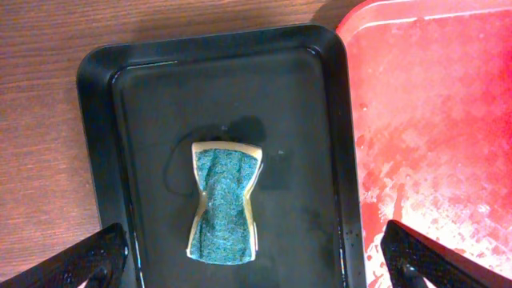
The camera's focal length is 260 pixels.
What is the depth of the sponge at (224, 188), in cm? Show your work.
Physical size ≈ 9.4 cm
Edges: (221, 263), (227, 142)
Size in the image = √((227 - 221)² + (263 - 142)²) = 121 px
Distance = focal length · physical size / size in the image = 260 · 9.4 / 121 = 20.2 cm
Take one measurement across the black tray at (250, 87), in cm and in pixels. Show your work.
Physical size ≈ 19.3 cm
Edges: (93, 177), (353, 154)
Size in the image = √((353 - 93)² + (177 - 154)²) = 261 px
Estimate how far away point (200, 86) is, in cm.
21.8
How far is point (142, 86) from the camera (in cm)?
21.6
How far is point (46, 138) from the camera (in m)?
0.221
